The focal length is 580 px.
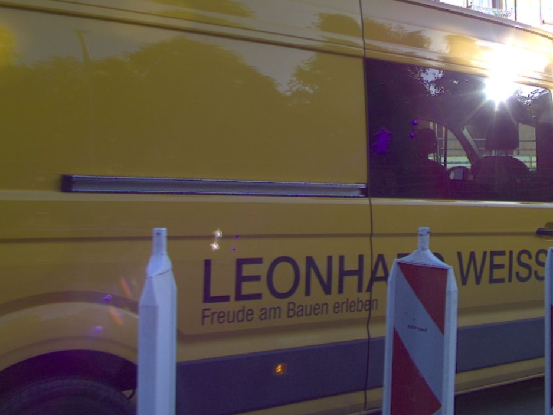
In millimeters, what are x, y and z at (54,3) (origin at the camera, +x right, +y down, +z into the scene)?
(-877, -776, 2336)

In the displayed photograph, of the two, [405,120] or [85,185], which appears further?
[405,120]

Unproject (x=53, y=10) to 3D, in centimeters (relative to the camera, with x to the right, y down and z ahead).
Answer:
(-88, -76, 235)

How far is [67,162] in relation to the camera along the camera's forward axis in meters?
2.33

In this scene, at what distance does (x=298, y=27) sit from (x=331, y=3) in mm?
253

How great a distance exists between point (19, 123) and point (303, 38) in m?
1.33

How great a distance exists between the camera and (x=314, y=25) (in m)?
2.88

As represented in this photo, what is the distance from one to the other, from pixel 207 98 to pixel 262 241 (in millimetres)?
669

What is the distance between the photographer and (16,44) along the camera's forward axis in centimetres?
227

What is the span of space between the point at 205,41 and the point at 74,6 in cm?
55

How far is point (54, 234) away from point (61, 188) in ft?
0.57

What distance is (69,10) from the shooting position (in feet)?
7.72

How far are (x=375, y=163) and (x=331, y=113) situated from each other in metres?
0.33

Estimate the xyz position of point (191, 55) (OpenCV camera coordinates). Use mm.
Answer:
(-369, -642, 2563)

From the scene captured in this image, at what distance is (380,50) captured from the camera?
9.95 feet

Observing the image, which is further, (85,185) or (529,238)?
(529,238)

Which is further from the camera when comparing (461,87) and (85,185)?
(461,87)

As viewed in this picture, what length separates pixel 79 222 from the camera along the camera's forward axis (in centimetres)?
235

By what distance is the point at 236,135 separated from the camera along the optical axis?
8.70 feet

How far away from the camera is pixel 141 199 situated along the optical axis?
2.45 m

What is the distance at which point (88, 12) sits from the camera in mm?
2379

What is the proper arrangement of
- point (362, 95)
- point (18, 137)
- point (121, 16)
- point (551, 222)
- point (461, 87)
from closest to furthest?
point (18, 137) < point (121, 16) < point (362, 95) < point (461, 87) < point (551, 222)

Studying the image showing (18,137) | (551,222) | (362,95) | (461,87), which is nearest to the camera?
(18,137)
